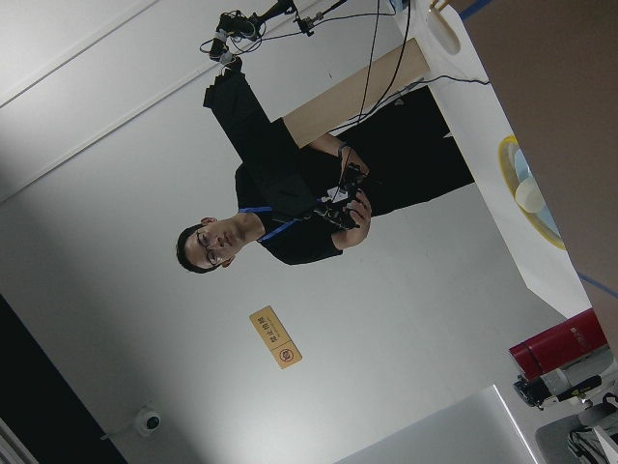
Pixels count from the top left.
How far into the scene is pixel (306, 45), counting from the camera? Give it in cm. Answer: 242.5 centimeters
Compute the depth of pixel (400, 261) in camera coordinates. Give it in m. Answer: 2.651 meters
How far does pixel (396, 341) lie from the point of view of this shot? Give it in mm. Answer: 2759 millimeters
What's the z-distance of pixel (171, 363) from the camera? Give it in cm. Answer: 289.2 centimeters
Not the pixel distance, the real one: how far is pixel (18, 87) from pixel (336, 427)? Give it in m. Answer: 2.802 meters
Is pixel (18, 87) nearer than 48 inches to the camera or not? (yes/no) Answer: No
